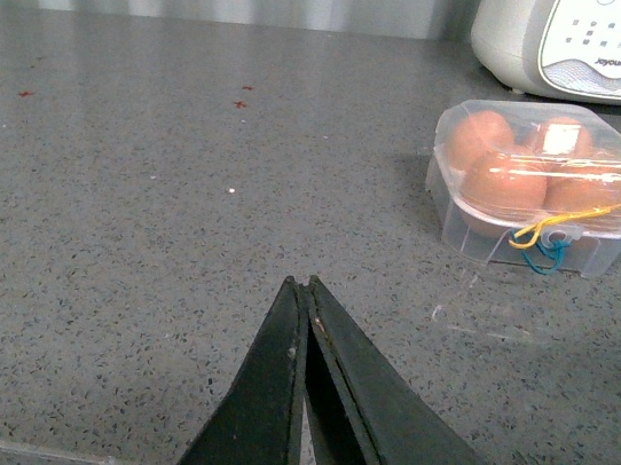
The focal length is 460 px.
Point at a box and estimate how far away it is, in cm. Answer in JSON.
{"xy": [515, 166], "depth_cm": 24.9}
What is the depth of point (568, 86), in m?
0.46
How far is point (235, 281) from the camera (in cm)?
24.5
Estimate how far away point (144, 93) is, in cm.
46.6
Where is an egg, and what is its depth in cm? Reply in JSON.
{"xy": [481, 132], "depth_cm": 28.5}
